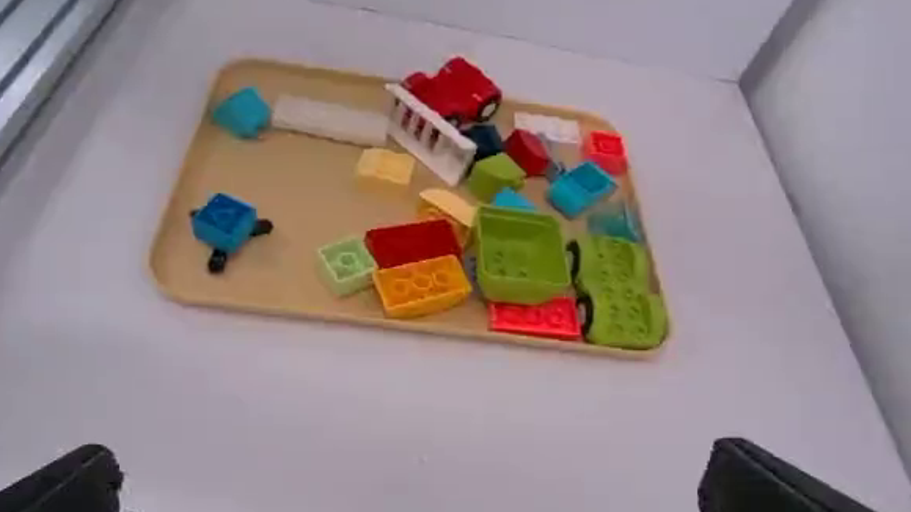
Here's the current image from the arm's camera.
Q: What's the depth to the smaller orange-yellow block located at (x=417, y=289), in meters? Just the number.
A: 0.421
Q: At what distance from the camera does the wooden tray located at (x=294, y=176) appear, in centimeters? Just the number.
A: 49.6
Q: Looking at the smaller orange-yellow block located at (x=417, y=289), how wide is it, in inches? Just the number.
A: 1.4
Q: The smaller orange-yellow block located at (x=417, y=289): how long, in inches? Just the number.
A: 2.5
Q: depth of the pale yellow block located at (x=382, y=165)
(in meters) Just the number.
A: 0.495
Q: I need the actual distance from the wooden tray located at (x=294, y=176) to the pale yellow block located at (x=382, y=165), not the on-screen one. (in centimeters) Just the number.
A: 7.1
